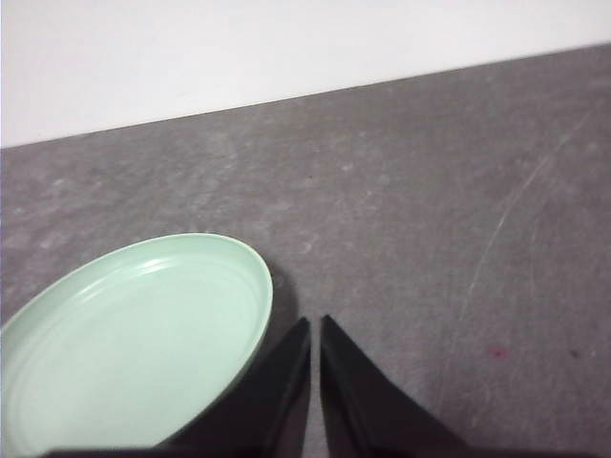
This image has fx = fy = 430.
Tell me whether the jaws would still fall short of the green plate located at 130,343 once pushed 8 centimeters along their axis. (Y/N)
Y
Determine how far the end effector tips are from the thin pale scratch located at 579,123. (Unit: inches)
17.2
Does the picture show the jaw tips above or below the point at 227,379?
above
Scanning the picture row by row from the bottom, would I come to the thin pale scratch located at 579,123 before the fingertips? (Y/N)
N
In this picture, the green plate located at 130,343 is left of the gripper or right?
left
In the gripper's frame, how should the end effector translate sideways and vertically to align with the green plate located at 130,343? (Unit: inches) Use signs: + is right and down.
-5.1, 4.6
